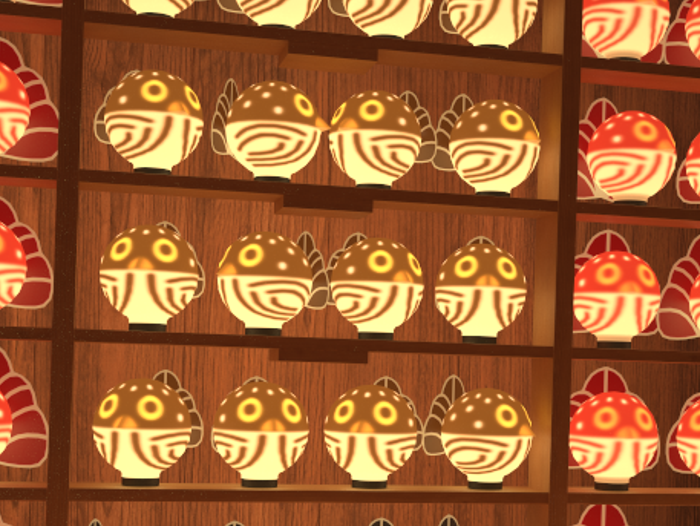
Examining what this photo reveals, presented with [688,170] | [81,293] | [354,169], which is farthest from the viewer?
[81,293]

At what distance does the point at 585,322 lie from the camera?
209cm

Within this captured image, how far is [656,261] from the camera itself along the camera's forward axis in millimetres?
2737

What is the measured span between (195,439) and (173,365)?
0.55 m

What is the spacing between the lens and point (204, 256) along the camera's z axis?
8.40 feet

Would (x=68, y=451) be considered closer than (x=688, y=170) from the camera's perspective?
Yes

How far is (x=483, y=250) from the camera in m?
2.03

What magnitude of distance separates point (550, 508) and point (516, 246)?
785mm

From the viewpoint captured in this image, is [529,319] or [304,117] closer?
[304,117]

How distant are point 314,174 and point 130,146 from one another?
28.1 inches

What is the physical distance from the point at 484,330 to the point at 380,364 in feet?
1.97

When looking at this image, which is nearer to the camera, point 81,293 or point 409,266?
point 409,266

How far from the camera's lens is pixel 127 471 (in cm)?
193

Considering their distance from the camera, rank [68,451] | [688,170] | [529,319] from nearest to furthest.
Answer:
[68,451]
[688,170]
[529,319]

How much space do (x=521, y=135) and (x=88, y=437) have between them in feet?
3.31

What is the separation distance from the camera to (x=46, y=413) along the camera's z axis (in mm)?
2484

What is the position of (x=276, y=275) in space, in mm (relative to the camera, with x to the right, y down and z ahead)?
(-104, 18, 1940)

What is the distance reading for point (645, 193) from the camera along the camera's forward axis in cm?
210

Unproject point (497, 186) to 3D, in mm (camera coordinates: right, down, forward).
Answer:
(223, -115, 2055)

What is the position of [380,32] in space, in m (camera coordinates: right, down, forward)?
(0.05, -0.34, 2.04)

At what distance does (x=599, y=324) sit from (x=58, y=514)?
85cm

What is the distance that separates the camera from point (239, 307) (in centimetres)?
196

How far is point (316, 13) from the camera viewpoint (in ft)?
8.65
